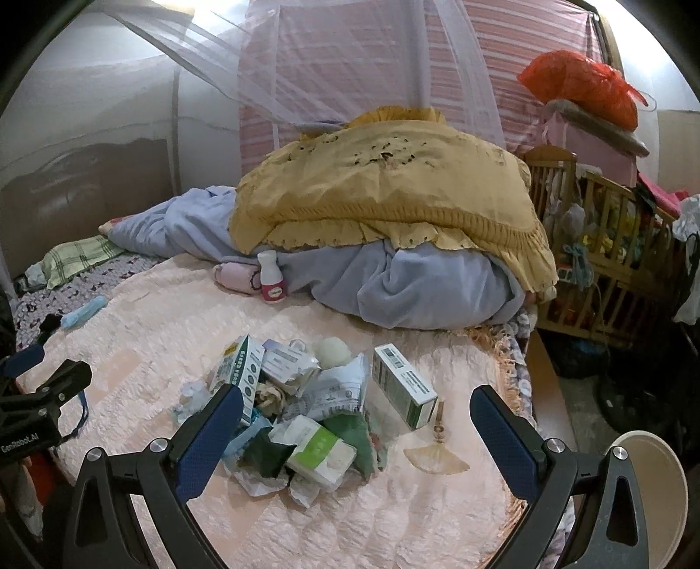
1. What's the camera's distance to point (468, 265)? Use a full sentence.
The distance from the camera to point (468, 265) is 0.371 m.
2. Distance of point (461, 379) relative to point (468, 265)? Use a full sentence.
Point (468, 265) and point (461, 379) sit about 0.166 m from each other.
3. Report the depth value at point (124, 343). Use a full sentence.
The photo places point (124, 343) at a depth of 0.412 m.
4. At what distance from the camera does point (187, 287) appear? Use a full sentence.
From the viewpoint of this photo, point (187, 287) is 0.616 m away.
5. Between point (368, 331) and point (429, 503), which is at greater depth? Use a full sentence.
When point (368, 331) and point (429, 503) are compared by camera distance, the farther is point (368, 331).
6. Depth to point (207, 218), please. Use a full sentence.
The depth of point (207, 218) is 0.680 m.
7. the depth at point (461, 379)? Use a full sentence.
Point (461, 379) has a depth from the camera of 0.336 m.
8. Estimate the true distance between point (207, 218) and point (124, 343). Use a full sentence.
The estimated distance from point (124, 343) to point (207, 218) is 0.437 m.
